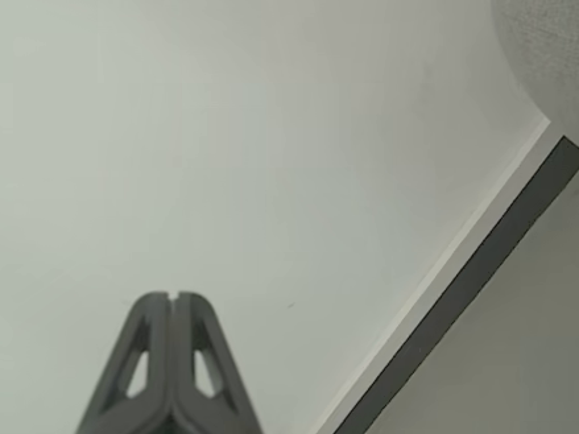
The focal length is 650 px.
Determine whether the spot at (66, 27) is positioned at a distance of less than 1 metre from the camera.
yes

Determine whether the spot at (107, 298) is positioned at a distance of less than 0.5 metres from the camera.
no

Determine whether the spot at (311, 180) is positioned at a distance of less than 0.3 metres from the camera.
no

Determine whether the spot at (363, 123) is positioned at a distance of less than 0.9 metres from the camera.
yes

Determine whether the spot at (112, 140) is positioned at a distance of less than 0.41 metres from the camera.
no

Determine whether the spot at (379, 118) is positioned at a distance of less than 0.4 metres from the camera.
no

